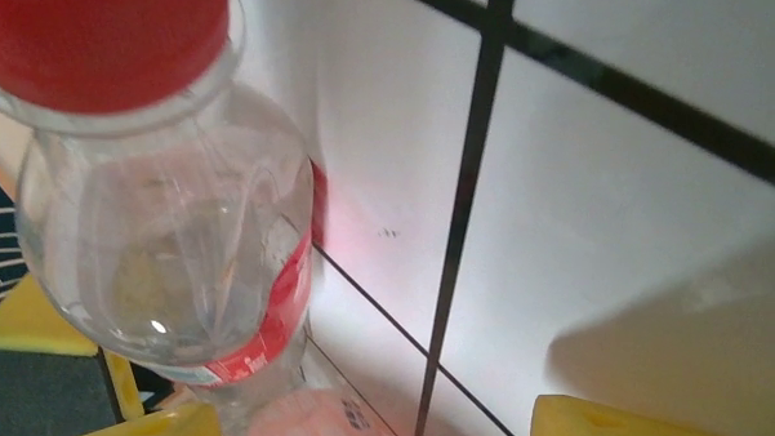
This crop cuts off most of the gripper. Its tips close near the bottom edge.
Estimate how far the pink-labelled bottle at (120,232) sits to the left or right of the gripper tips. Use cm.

Estimate: 5.0 centimetres to the left.

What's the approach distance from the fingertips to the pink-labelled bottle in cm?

Roughly 2.2 centimetres ahead of the tips.

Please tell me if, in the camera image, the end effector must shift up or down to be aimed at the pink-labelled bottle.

In the picture, up.

